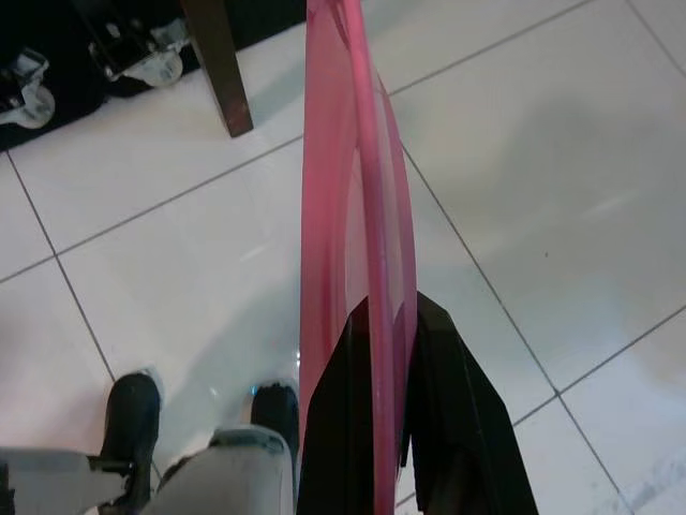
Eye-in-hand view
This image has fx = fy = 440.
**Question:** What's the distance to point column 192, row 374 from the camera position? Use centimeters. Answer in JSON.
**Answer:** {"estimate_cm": 65.4}

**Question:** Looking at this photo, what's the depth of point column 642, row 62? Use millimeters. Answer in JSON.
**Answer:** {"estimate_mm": 849}

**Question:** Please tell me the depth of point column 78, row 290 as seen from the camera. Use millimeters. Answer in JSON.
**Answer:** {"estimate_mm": 662}

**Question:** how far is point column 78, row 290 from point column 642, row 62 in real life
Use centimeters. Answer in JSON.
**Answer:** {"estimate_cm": 110.9}

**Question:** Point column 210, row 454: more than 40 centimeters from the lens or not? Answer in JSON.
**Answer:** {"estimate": false}

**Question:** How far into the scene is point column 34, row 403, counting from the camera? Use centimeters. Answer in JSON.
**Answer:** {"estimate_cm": 62.4}

